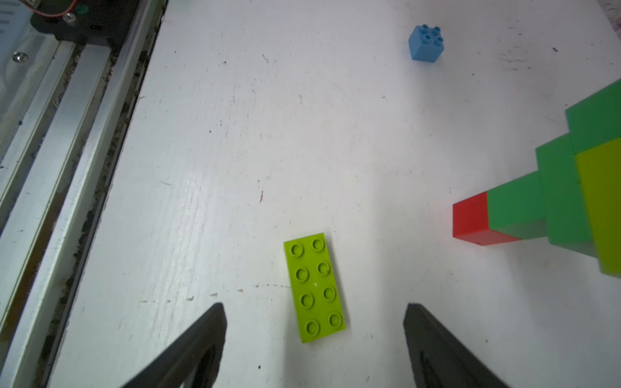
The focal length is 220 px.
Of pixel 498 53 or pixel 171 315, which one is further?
pixel 498 53

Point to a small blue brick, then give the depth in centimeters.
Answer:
[426, 44], 26.1 centimeters

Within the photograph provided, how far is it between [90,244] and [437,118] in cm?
34.4

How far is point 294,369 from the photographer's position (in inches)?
6.11

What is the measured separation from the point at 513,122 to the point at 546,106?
0.244 ft

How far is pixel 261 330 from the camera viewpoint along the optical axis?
0.522ft

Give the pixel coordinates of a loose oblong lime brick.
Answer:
[314, 285]

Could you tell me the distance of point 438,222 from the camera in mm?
211

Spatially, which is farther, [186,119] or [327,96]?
[327,96]

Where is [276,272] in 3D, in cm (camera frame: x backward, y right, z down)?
(-17.3, -2.9, 5.9)

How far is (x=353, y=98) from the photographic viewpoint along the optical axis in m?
0.24

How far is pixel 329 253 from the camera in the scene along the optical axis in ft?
0.61

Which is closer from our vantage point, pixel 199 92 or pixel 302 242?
pixel 302 242

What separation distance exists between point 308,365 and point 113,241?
0.17 metres

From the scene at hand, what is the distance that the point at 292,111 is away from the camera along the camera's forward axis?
0.22 meters

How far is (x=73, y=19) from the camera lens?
0.644ft

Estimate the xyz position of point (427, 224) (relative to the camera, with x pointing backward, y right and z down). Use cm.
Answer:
(-20.9, 11.0, 2.8)

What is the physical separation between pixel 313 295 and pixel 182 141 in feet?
0.54

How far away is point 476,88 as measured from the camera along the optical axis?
0.28 m
